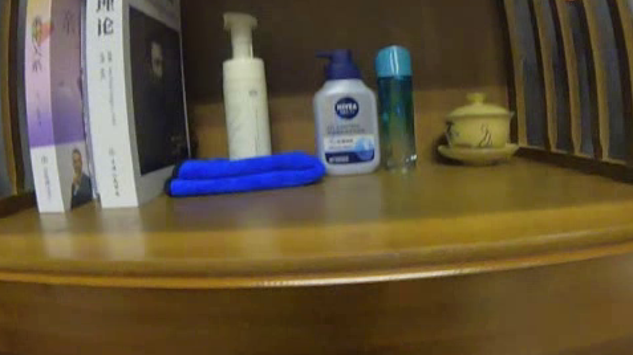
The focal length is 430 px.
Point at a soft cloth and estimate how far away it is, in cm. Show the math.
Position in the image: (289, 168)
Endpoints: (172, 180), (323, 167)
Span in pixels = sqrt((323 - 172)**2 + (180 - 167)**2) = 152 px
Physical span ~ 13.2 cm
Distance from the camera = focal length * physical span / span in pixels = 430 * 13.2 / 152 = 37.3 cm
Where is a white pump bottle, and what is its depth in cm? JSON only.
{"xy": [243, 69], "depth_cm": 41.5}
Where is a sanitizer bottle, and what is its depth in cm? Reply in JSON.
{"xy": [343, 102], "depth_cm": 40.5}
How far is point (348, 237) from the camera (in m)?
0.221
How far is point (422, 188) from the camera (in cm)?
32.8
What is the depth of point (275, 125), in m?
0.529
